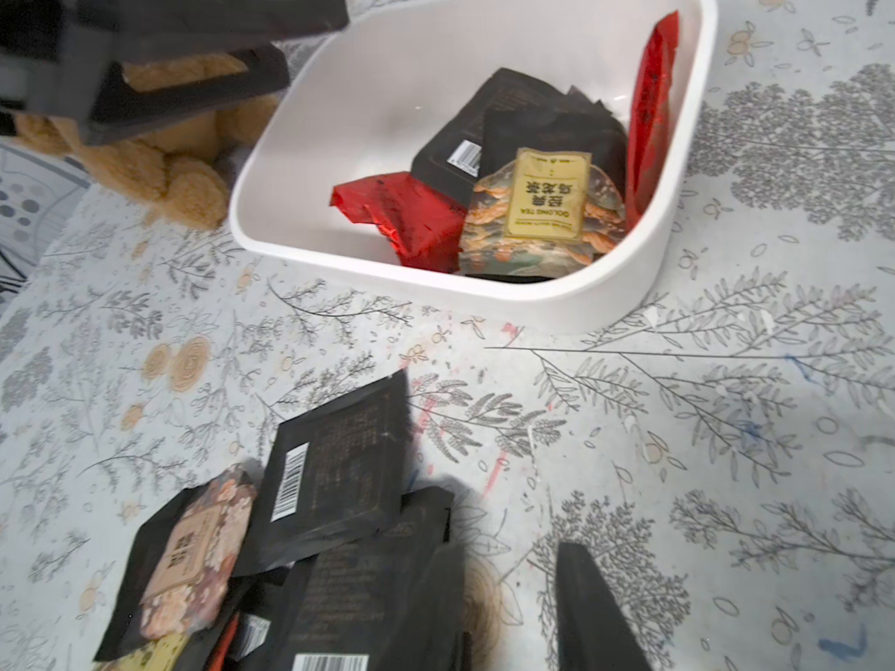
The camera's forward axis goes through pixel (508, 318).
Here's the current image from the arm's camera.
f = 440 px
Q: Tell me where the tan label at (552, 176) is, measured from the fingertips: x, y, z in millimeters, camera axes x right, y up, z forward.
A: (21, 117, 123)
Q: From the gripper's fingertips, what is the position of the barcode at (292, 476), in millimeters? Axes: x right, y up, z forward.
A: (-114, -26, 132)
